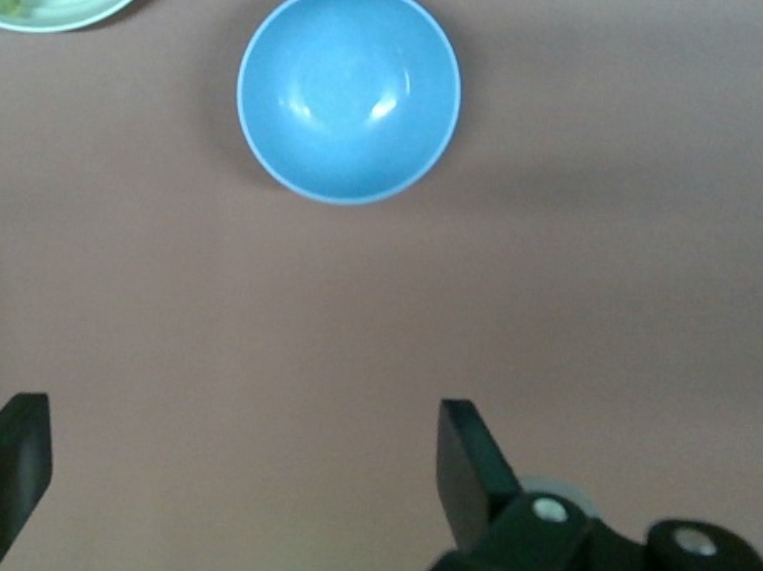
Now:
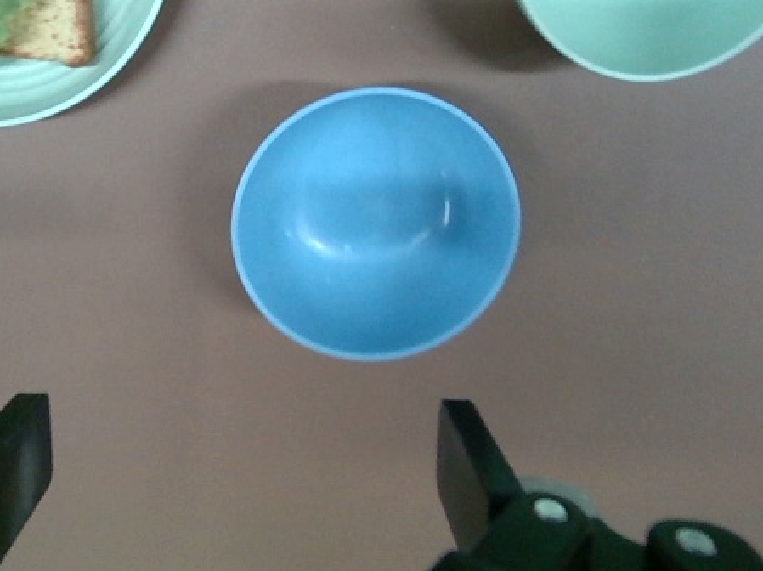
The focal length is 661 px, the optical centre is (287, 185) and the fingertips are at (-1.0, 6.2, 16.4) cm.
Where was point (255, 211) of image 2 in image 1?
[256, 85]
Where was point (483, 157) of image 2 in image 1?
[428, 34]
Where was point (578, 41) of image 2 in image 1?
out of view
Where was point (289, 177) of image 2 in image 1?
[281, 57]
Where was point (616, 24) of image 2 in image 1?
out of view
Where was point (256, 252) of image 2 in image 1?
[258, 119]
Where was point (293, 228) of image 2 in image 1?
[286, 98]
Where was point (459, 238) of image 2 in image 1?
[414, 102]
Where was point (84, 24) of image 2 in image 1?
out of view
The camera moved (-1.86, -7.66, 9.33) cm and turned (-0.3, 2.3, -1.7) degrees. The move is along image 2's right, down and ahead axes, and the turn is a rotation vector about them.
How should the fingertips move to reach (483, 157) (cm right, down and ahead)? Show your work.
Same point in image 1: (428, 34)
Lens distortion: small
Corrected for the turn = (428, 34) rotated by (0.3, -2.3, 1.7) degrees = (405, 35)
Parallax in y = 35 - 157 = -122 px
Pixels from centre = 35 - 185 = -150 px
Depth = (focal length * move down - pixels from centre * move ahead) / parallax = (661 * (-7.66) - (-150) * 9.33) / (-122) = (-5063.26 - (-1399.5)) / (-122) = -3663.76 / (-122) = 30.0 cm
Right of the camera = (x - centre x) * depth / focal length = (483 - 287) * 30.0 / 661 = 8.9 cm
Down from the camera = (y - centre y) * depth / focal length = (157 - 185) * 30.0 / 661 = -1.3 cm
Offset = (right, down, depth) - fingertips = (8.9, -1.3, 30.0) - (-1.0, 6.2, 16.4) = (9.9, -7.5, 13.6) cm
Between the fingers? no
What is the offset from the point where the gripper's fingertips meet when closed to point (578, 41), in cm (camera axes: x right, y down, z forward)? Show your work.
Same point in image 1: out of view, so can't triangulate
Depth by eye ~ 30.2 cm
Right of the camera = (x - centre x) * depth / focal length = (578 - 287) * 30.2 / 661 = 13.3 cm
Down from the camera = (y - centre y) * depth / focal length = (41 - 185) * 30.2 / 661 = -6.6 cm
Offset = (right, down, depth) - fingertips = (13.3, -6.6, 30.2) - (-1.0, 6.2, 16.4) = (14.3, -12.8, 13.8) cm
Between the fingers? no
